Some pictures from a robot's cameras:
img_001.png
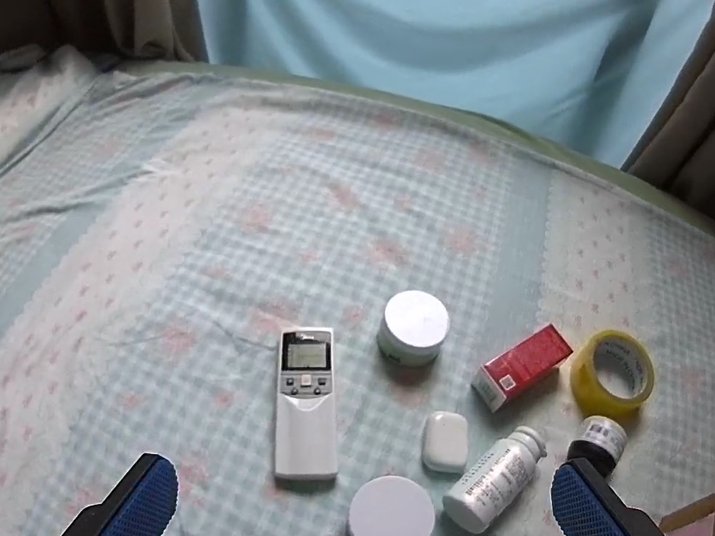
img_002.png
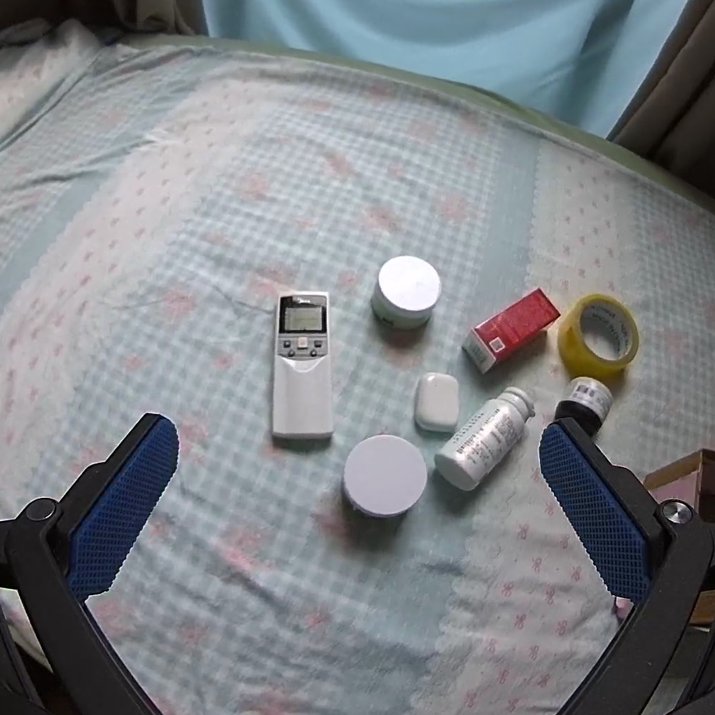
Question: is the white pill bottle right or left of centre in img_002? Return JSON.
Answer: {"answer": "right"}

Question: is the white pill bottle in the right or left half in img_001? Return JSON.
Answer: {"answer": "right"}

